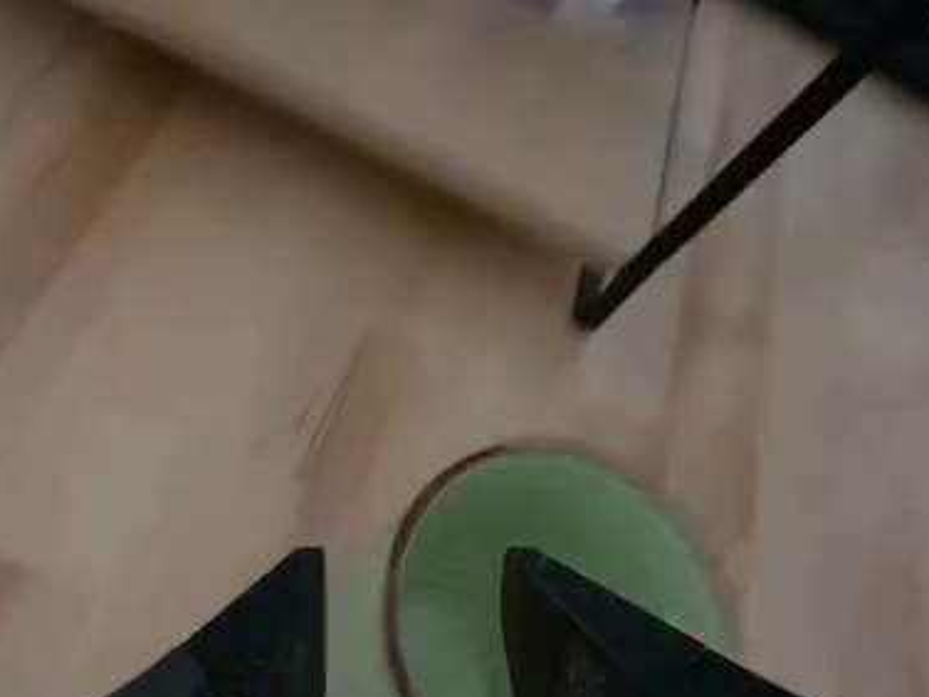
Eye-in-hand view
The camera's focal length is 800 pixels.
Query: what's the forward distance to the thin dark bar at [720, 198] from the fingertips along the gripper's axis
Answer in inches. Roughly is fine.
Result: 8 in
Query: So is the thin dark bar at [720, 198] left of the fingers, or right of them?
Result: right
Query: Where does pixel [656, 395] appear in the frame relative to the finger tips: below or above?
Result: above
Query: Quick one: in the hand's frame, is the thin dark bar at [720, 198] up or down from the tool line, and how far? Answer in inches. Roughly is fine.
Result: up 2 in
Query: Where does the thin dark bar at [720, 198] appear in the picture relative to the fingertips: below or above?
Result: above
